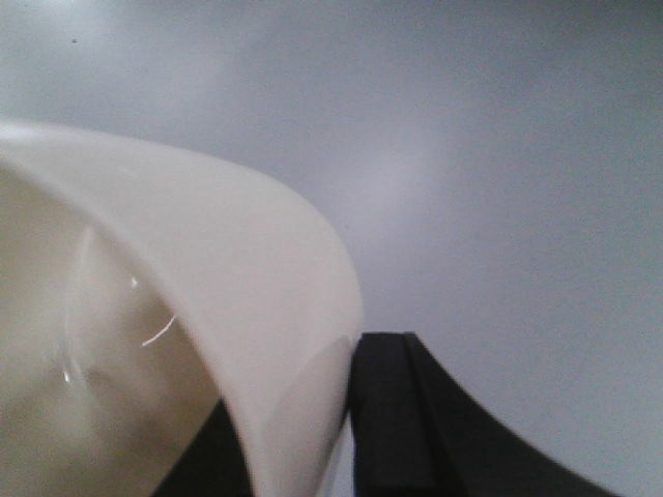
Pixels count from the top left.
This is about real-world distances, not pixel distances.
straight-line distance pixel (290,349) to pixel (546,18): 62.4 inches
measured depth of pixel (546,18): 56.7 inches
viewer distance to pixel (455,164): 49.0 inches
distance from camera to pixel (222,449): 3.0 inches
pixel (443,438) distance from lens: 3.0 inches
